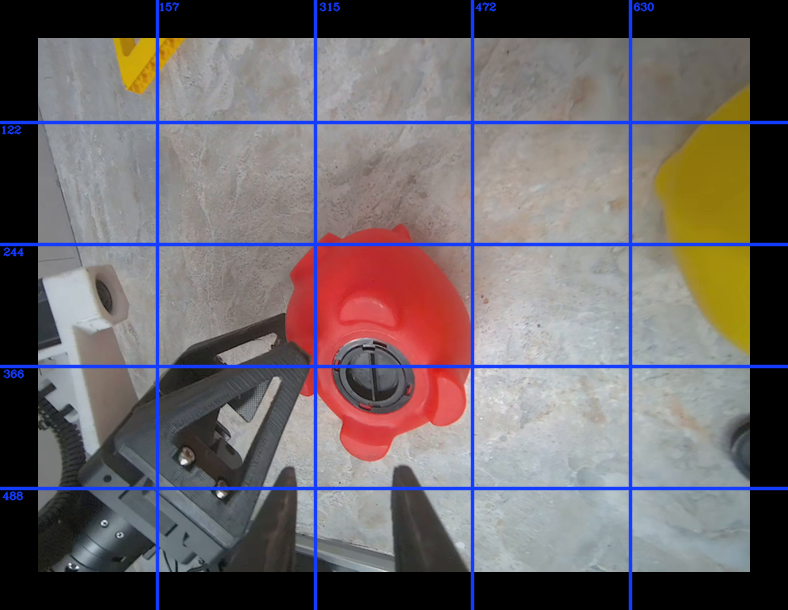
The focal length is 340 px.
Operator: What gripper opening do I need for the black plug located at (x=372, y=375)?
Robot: 4.3 cm.
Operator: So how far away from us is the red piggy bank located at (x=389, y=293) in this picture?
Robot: 16.3 cm.
